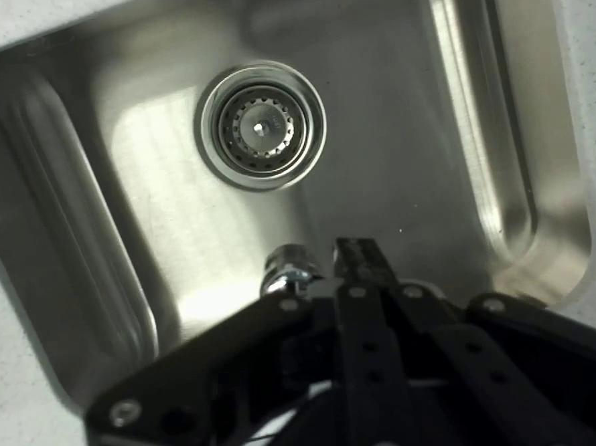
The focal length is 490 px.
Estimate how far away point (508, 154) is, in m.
0.42
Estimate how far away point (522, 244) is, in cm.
42.9
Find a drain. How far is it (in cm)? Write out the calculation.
Pixel: (262, 122)
Edges: (259, 62), (264, 189)
Apparent size = sqrt((264 - 259)^2 + (189 - 62)^2) = 127 px
True size ≈ 11.9 cm
Depth = focal length * true size / apparent size = 490 * 11.9 / 127 = 45.9 cm
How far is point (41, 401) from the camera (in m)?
0.36
